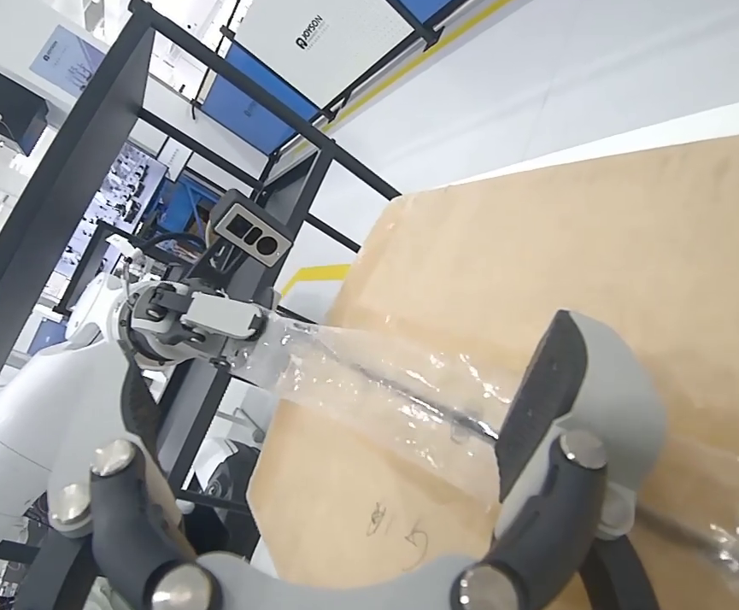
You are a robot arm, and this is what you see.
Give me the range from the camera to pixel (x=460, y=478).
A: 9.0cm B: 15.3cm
B: 15.3cm
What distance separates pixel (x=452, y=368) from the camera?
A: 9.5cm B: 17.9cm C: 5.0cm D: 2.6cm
B: 17.9cm
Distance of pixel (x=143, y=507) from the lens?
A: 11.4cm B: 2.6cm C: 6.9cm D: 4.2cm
C: 6.9cm
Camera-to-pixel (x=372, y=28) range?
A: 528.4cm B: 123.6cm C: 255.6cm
C: 255.6cm
